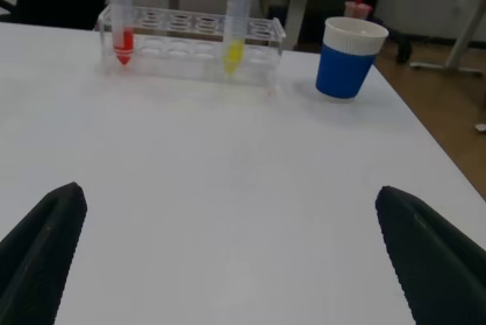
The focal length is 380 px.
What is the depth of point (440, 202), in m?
0.373
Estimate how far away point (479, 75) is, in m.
2.770
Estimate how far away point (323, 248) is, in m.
0.314
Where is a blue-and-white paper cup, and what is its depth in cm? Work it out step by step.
Location: (354, 35)
Endpoints: (322, 54), (372, 62)
Apparent size = √((372 − 322)² + (62 − 54)²) = 51 px
Real size ≈ 6.3 cm
Distance from the camera = focal length × real size / apparent size = 380 × 6.3 / 51 = 46.9 cm
